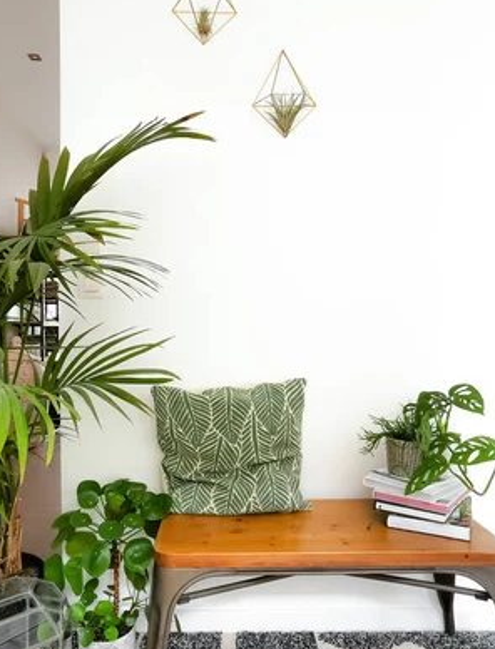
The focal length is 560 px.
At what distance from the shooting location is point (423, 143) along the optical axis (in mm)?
1862

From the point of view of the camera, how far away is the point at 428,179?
1.86 meters

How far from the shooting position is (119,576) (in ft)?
5.48

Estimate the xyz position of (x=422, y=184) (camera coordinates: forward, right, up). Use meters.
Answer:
(1.86, 0.56, 0.45)

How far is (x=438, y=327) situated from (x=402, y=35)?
0.94m

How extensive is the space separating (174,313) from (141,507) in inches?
24.3

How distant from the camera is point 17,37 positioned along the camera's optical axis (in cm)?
424

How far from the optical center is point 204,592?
139cm

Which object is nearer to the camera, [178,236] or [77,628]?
[77,628]

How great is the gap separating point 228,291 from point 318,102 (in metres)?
0.67

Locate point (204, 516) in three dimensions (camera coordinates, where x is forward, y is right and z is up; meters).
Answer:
(1.58, -0.12, -0.55)

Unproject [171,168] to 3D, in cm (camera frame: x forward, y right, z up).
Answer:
(182, -25, 50)

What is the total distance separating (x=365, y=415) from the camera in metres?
1.84

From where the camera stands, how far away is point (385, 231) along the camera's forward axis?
1849 mm

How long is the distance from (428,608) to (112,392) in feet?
4.23

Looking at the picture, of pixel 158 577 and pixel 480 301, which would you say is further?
pixel 480 301

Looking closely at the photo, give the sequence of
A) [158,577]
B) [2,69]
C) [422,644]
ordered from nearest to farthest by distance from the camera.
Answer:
[158,577], [422,644], [2,69]

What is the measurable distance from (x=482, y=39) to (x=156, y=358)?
1.47m

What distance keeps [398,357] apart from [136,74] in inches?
49.0

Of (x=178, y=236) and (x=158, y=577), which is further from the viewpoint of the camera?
(x=178, y=236)

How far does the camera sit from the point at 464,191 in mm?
1867

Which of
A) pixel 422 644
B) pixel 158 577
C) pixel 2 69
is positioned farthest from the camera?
pixel 2 69

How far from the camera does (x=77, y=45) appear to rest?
181 centimetres
